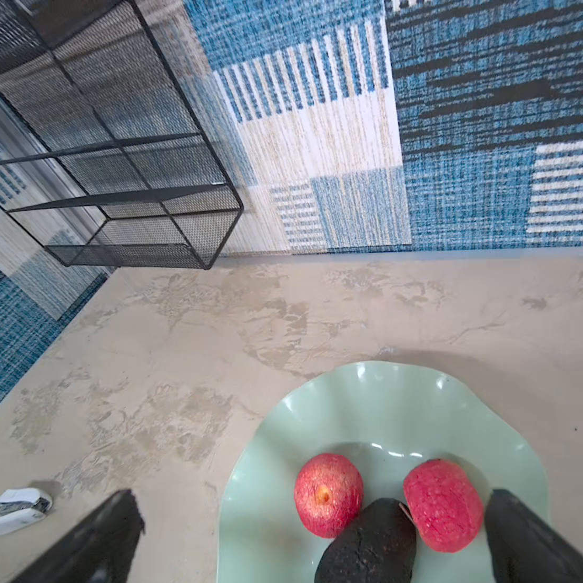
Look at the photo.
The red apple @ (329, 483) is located nineteen centimetres from the end effector's fingertips.
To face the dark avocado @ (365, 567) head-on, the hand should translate three centimetres to the right and fifteen centimetres down.
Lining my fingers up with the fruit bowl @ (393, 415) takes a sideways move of seven centimetres to the right.
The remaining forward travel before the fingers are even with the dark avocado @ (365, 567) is seven centimetres.
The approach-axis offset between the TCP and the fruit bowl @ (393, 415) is eighteen centimetres.
